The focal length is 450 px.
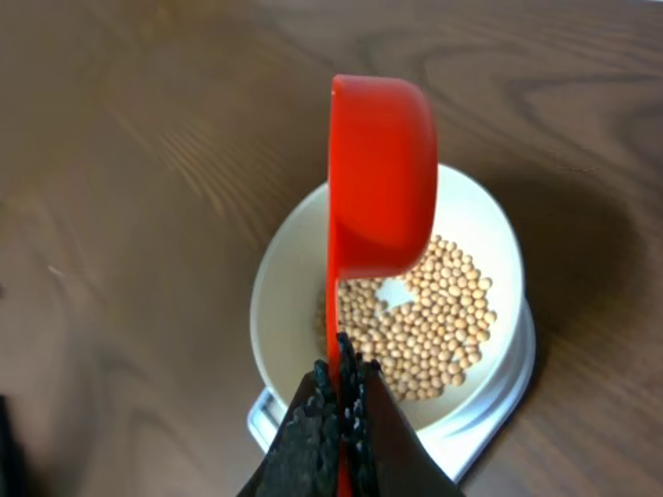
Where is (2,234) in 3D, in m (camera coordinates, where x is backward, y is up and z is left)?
(-0.816, 0.027, 0.606)

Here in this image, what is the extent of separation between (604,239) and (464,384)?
137 mm

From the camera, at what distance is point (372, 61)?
47.7 cm

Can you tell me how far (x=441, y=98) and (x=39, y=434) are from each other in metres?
0.588

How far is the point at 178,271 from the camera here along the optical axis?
50.8cm

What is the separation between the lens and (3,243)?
797mm

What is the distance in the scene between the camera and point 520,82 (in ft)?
1.226

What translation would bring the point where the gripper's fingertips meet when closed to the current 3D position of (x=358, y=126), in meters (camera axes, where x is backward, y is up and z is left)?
(-0.018, 0.065, -0.007)

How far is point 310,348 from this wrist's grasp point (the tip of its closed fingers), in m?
0.217

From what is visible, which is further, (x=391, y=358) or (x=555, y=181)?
(x=555, y=181)

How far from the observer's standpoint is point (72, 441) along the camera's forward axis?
0.494 m

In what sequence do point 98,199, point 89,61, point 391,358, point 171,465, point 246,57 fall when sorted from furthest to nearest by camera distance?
point 89,61, point 98,199, point 246,57, point 171,465, point 391,358

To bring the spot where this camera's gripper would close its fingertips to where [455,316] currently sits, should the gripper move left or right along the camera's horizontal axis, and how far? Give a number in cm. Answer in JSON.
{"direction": "right", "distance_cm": 7.9}

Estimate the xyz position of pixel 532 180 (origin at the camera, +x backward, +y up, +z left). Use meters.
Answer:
(-0.336, 0.052, -0.152)

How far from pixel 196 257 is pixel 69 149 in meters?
0.479

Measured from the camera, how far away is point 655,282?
272 millimetres

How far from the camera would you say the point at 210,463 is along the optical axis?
0.387 m

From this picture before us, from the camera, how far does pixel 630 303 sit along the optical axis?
27.5 centimetres

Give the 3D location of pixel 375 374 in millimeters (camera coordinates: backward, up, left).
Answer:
(-84, -23, -8)

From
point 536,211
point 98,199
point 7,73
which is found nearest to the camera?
point 536,211

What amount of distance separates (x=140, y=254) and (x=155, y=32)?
47.8cm

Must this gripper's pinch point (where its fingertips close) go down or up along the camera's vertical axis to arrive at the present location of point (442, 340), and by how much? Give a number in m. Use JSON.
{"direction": "down", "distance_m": 0.024}

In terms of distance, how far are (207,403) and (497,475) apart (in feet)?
0.845

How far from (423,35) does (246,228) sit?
0.884 ft

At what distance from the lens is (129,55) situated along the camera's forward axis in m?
0.816

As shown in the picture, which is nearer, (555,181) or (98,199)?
(555,181)

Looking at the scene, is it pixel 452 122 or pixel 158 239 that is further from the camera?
pixel 158 239
